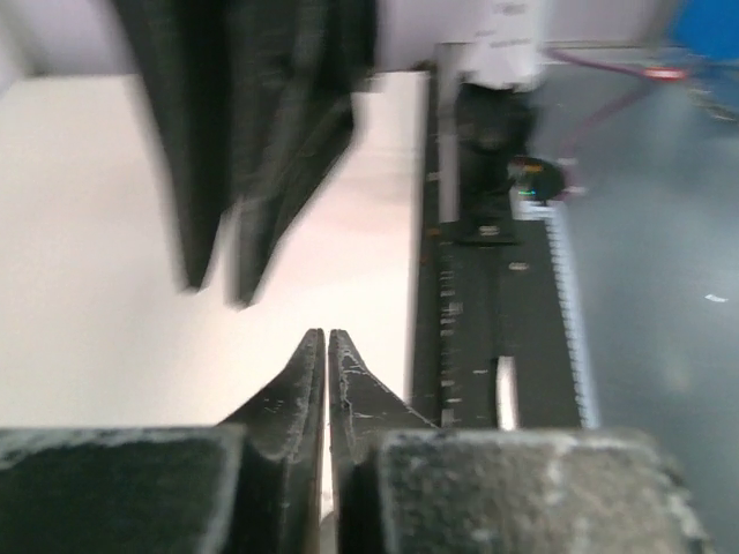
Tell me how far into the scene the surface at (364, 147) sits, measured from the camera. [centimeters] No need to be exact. Its depth is about 67 centimeters.
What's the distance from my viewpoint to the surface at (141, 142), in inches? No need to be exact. It's roughly 28 inches from the lens.
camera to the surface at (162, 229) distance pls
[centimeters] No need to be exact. Looks like 60 centimeters.
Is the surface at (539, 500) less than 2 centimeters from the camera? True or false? false
